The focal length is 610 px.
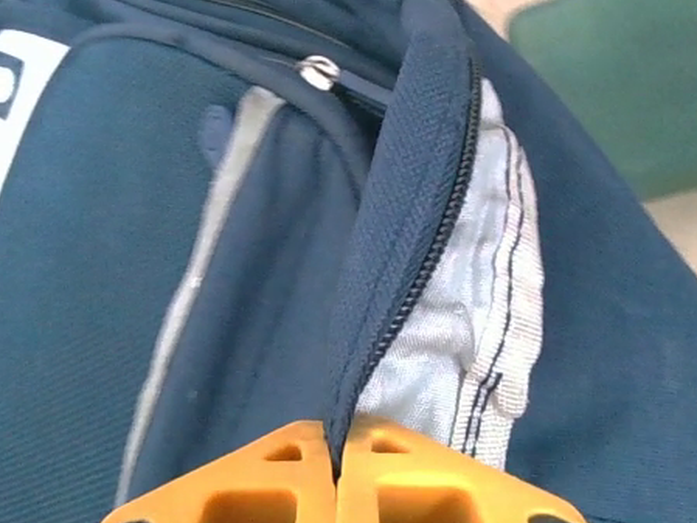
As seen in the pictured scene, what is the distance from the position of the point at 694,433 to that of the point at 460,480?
86mm

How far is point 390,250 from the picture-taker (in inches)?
3.59

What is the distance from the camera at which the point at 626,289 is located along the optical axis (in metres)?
0.137

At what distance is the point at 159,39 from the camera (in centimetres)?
18.5

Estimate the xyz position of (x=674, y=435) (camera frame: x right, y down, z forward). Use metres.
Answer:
(0.070, 0.037, 0.133)

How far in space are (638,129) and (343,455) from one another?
5.64 inches

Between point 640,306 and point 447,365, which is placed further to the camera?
point 640,306

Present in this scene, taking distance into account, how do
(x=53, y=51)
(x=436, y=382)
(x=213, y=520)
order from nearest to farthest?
(x=213, y=520) → (x=436, y=382) → (x=53, y=51)

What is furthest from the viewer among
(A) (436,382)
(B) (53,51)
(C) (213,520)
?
(B) (53,51)

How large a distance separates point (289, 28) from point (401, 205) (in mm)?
105

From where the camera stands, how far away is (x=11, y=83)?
0.697 ft

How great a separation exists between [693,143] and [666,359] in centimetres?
7.0

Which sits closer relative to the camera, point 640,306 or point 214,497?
point 214,497

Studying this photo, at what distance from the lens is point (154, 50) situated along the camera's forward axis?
18.5 centimetres

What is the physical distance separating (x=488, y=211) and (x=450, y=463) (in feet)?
0.163

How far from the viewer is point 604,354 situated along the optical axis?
0.136 m

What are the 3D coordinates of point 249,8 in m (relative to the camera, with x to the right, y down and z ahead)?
(-0.030, -0.078, 0.180)

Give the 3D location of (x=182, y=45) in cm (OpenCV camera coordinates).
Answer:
(-5.1, -6.7, 18.2)

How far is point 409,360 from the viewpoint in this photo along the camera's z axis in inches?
3.89

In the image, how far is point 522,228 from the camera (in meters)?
0.114

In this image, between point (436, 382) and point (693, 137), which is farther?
point (693, 137)

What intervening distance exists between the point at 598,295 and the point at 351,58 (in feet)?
0.298

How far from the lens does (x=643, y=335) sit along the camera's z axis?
0.136 metres
